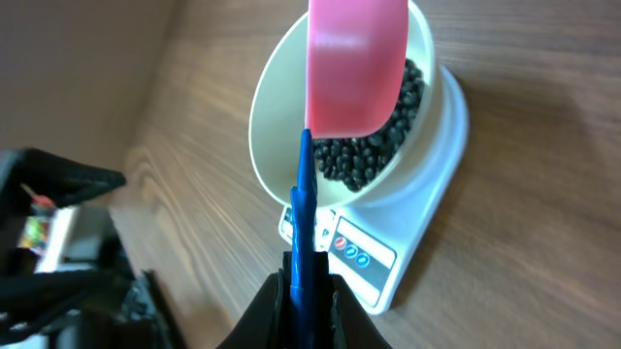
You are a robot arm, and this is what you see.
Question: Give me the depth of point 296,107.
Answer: approx. 30.7 cm

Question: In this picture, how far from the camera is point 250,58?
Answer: approx. 50.7 cm

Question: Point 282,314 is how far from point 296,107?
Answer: approx. 25.1 cm

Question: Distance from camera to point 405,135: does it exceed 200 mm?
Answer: yes

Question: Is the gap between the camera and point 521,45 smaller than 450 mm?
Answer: yes

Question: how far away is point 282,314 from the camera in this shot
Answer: approx. 7.7 cm

